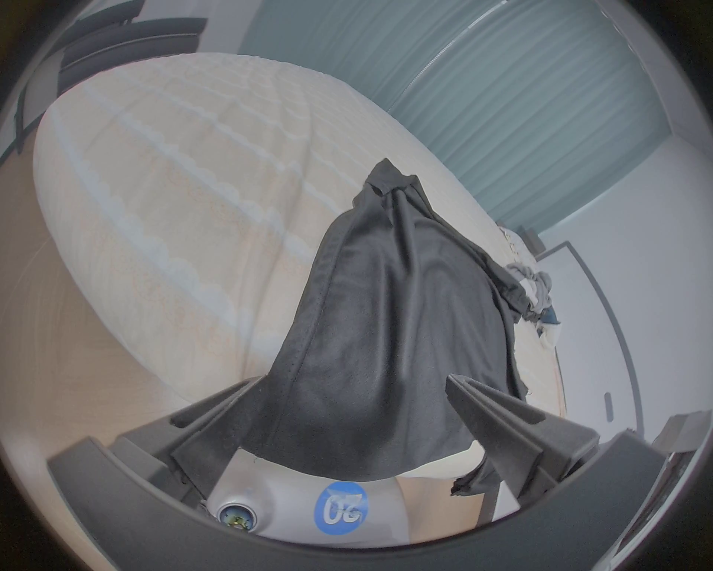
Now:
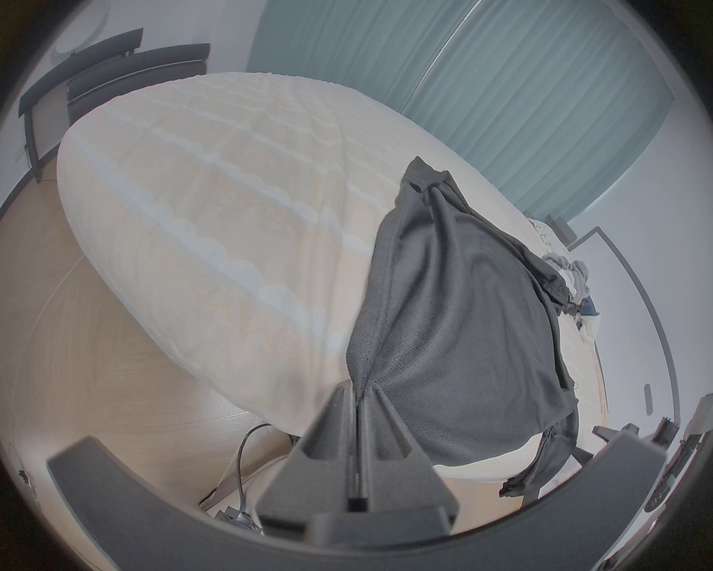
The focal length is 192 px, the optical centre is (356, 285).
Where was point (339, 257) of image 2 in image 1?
[277, 258]
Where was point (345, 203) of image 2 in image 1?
[296, 202]
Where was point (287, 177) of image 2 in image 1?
[240, 173]
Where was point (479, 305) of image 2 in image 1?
[425, 313]
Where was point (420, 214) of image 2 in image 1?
[376, 217]
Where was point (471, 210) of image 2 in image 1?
[435, 216]
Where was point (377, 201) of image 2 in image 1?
[332, 202]
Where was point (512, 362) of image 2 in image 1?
[456, 371]
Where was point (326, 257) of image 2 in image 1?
[263, 258]
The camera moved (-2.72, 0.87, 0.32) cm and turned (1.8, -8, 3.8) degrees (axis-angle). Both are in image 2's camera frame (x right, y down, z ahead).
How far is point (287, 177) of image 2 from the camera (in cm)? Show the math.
Match in image 1: (240, 173)
Lens distortion: too large to triangulate
Depth ≈ 16.3 cm
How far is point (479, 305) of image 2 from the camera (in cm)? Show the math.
Match in image 1: (425, 313)
Lens distortion: too large to triangulate
Depth ≈ 18.1 cm
